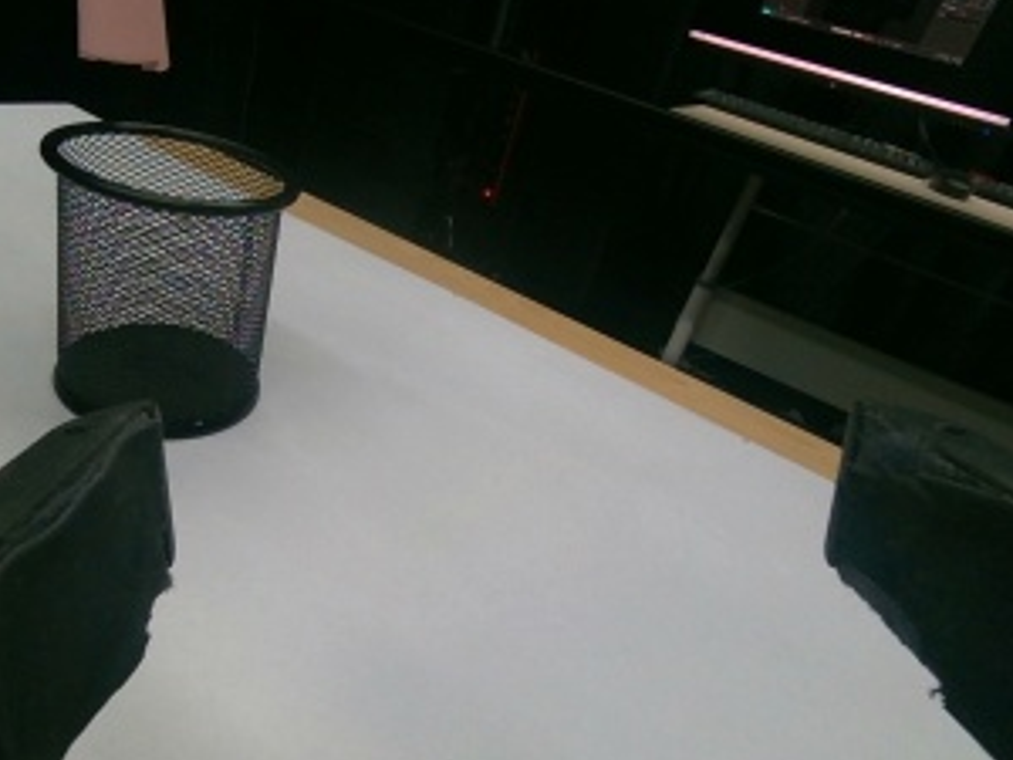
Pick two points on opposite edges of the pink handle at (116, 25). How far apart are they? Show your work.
Actual size ~ 2.9 cm
Endpoints: (79, 25), (167, 25)
Apparent size = 167 - 79 = 88 px
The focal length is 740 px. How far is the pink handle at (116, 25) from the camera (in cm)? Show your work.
Distance = focal length * actual size / apparent size = 740 * 2.9 / 88 = 24.4 cm
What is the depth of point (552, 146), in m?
1.727
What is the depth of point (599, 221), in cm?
170.8
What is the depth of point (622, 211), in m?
1.671
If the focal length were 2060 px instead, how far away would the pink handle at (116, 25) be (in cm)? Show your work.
Distance = focal length * actual size / apparent size = 2060 * 2.9 / 88 = 67.9 cm
